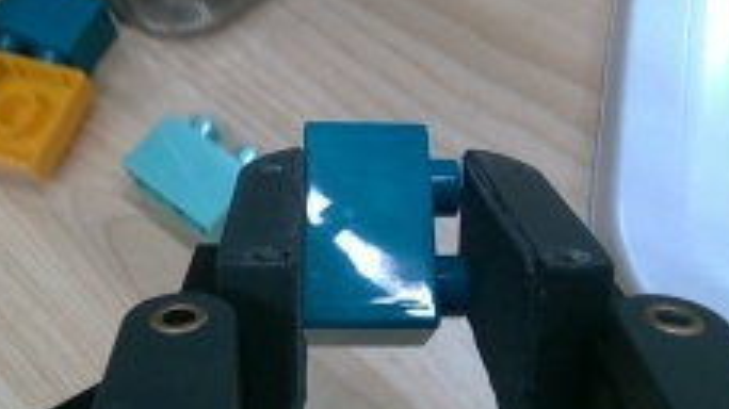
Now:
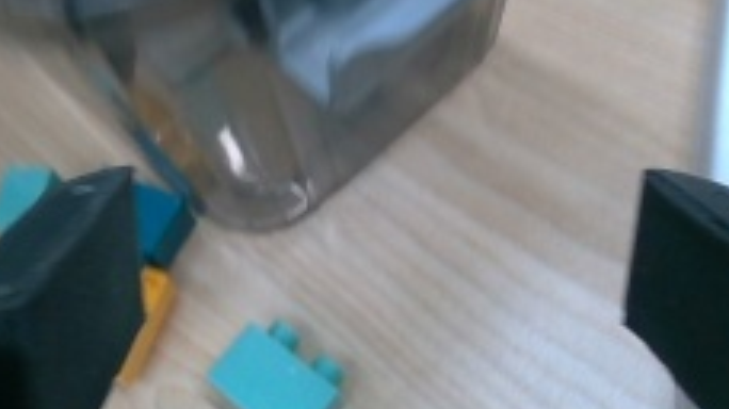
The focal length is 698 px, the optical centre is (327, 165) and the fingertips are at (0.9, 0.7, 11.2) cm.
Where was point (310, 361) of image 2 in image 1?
[231, 150]
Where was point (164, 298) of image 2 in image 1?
[80, 99]
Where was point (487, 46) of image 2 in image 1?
out of view
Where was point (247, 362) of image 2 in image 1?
[165, 147]
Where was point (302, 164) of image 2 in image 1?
out of view
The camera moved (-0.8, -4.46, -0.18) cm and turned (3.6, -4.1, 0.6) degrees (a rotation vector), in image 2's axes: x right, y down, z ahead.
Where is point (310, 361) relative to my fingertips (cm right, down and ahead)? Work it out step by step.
In image 1: (231, 150)
Lens distortion: small
With the camera's turn undone = (231, 150) rotated by (-3.6, 4.1, -0.6) degrees = (282, 195)
Disparity in y = 195 - 361 = -166 px
Pixels from centre = 195 - 165 = 30 px
Depth = (focal length * move down - pixels from centre * move ahead) / disparity = (698 * (-4.46) - 30 * (-0.18)) / (-166) = (-3113.08 - (-5.4)) / (-166) = -3107.68 / (-166) = 18.7 cm
Right of the camera = (x - centre x) * depth / focal length = (310 - 327) * 18.7 / 698 = -0.5 cm
Down from the camera = (y - centre y) * depth / focal length = (361 - 165) * 18.7 / 698 = 5.3 cm
Offset = (right, down, depth) - fingertips = (-0.5, 5.3, 18.7) - (0.9, 0.7, 11.2) = (-1.4, 4.6, 7.5) cm
Between the fingers? no
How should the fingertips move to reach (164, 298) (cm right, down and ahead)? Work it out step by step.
In image 1: (80, 99)
Lens distortion: small
With the camera's turn undone = (80, 99) rotated by (-3.6, 4.1, -0.6) degrees = (135, 146)
Disparity in y = 146 - 298 = -152 px
Pixels from centre = 146 - 165 = -19 px
Depth = (focal length * move down - pixels from centre * move ahead) / disparity = (698 * (-4.46) - (-19) * (-0.18)) / (-152) = (-3113.08 - 3.42) / (-152) = -3116.5 / (-152) = 20.5 cm
Right of the camera = (x - centre x) * depth / focal length = (164 - 327) * 20.5 / 698 = -4.8 cm
Down from the camera = (y - centre y) * depth / focal length = (298 - 165) * 20.5 / 698 = 3.9 cm
Offset = (right, down, depth) - fingertips = (-4.8, 3.9, 20.5) - (0.9, 0.7, 11.2) = (-5.7, 3.2, 9.3) cm
Between the fingers? no
